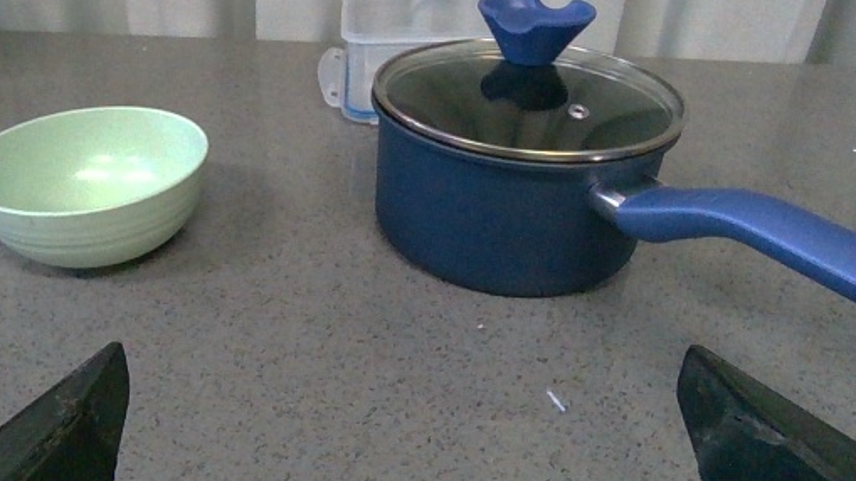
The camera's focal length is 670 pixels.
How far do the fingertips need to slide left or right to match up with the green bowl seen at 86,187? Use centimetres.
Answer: Approximately 17.0 centimetres to the left.
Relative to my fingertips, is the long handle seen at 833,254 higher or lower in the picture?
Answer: In the picture, the long handle seen at 833,254 appears higher than the fingertips.
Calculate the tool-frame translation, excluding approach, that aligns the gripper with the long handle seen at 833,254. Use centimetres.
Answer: It's 16.4 centimetres to the right and 5.8 centimetres down in the gripper's frame.
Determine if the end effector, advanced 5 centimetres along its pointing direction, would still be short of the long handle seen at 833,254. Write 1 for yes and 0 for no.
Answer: 1
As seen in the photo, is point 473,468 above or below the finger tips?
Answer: In the photo, point 473,468 is below the finger tips.
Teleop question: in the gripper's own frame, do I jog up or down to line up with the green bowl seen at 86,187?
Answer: In the tool frame, the vertical direction toward the green bowl seen at 86,187 is down.
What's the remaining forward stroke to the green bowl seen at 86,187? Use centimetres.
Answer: Around 30.7 centimetres forward.
